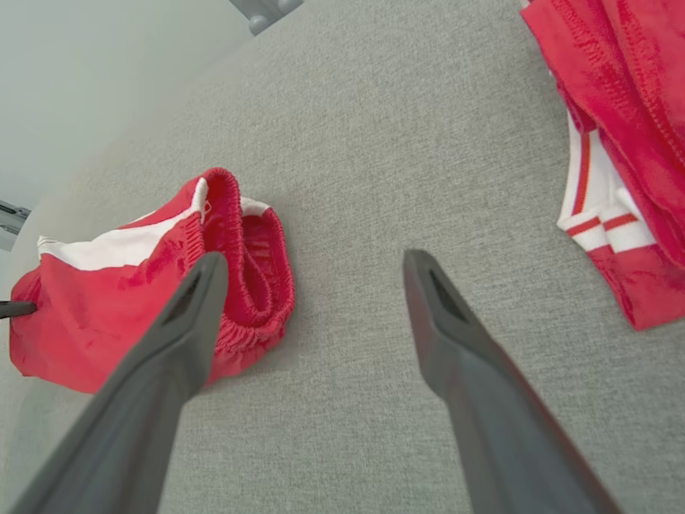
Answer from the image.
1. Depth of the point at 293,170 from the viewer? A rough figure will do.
about 0.31 m
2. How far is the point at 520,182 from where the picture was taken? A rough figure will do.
about 0.22 m
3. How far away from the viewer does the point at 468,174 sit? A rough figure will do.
about 0.23 m
